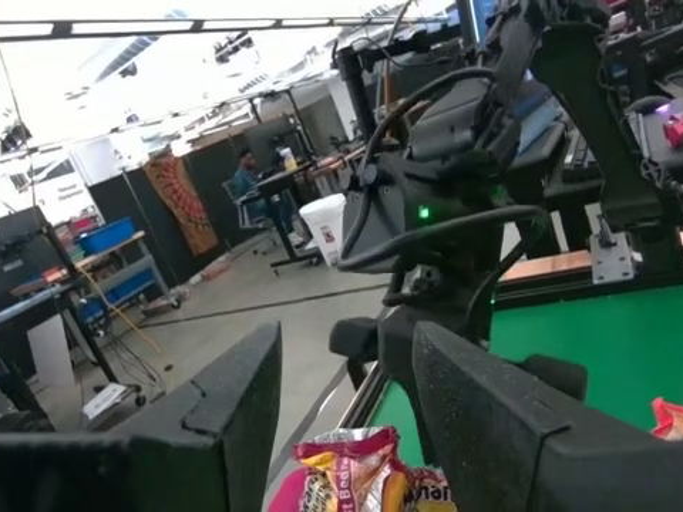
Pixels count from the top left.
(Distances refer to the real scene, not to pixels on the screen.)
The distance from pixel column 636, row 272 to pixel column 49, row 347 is 3571 millimetres.
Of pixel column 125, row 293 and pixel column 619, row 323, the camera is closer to pixel column 619, row 323.
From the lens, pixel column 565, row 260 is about 814 millimetres away.
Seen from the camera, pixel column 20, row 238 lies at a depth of 2729 millimetres.
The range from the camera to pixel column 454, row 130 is 336 millimetres.
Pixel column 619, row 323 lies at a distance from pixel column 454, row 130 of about 429 millimetres.
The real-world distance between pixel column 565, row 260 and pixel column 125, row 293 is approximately 4806 millimetres.
